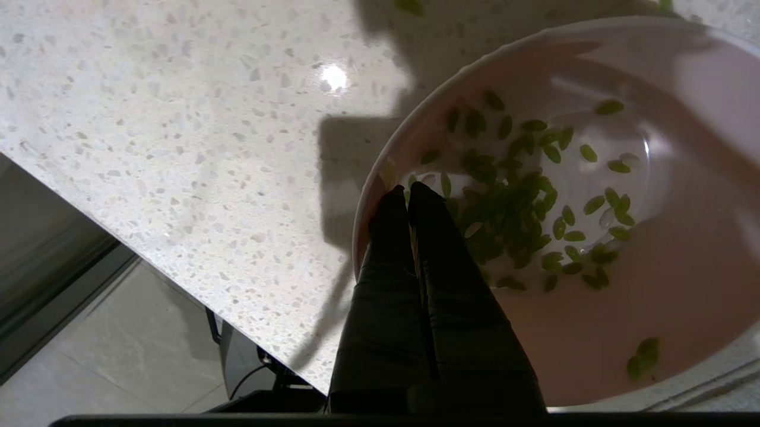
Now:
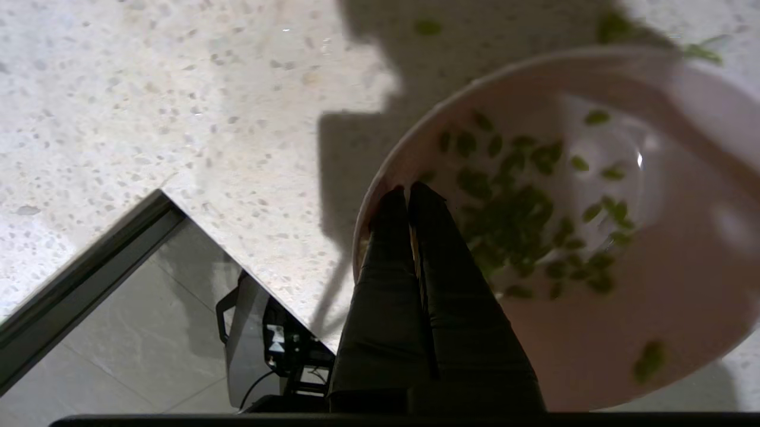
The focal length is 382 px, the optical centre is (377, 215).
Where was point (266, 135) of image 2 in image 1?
[73, 54]
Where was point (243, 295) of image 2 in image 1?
hidden
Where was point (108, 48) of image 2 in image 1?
out of view
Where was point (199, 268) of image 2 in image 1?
hidden
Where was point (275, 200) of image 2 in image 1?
[105, 131]
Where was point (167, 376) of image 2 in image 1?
[171, 382]
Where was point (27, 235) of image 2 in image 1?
out of view
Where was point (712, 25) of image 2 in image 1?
out of view
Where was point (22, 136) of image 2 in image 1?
out of view
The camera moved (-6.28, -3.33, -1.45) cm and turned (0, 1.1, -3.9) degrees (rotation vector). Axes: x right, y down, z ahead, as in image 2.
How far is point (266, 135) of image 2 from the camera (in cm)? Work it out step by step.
Same point in image 1: (73, 54)
Lens distortion: small
Without the rotation = (73, 54) rotated by (0, -1.1, 3.9) degrees = (73, 31)
Shift in x = 73 − 266 = -193 px
Pixels from centre = 73 − 377 = -304 px
Depth = (focal length × move right − pixels from centre × move ahead) ÷ shift = (382 × (-6.28) − (-304) × (-1.45)) ÷ (-193) = (-2398.96 − 440.8) ÷ (-193) = -2839.76 ÷ (-193) = 14.7 cm
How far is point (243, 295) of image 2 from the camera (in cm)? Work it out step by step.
Same point in image 1: hidden, so can't triangulate
Depth ≈ 101.6 cm
